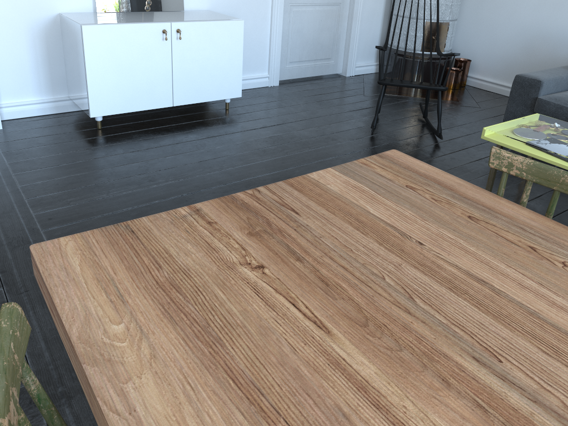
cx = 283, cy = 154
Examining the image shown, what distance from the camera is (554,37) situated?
4.59 m

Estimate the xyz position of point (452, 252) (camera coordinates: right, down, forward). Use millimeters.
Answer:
(342, 198, 993)

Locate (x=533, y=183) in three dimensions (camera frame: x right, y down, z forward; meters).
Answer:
(1.57, 0.18, 3.06)

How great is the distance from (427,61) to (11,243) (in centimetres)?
427

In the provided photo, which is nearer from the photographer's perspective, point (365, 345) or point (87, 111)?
point (365, 345)

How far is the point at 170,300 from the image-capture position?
2.63 feet

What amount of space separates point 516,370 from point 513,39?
15.9 feet

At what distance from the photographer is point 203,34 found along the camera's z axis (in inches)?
141

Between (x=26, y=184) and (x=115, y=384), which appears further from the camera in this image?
(x=26, y=184)

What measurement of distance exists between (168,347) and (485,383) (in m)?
0.45

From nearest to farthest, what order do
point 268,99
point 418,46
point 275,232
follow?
point 275,232, point 268,99, point 418,46

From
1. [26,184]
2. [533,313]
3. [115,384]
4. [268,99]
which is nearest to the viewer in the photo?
[115,384]

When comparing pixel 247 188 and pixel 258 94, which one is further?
pixel 258 94

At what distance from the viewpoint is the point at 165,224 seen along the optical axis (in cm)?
102

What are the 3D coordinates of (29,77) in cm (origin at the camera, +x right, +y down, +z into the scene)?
(-183, -55, 351)

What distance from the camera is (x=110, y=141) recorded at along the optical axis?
10.7ft

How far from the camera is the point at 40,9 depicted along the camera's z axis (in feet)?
11.1

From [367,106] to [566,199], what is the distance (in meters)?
1.89

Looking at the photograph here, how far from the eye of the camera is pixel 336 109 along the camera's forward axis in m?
4.24

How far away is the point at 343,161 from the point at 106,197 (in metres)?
1.48

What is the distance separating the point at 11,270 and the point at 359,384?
1762 mm

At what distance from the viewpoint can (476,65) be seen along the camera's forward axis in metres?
5.28

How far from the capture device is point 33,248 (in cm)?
90
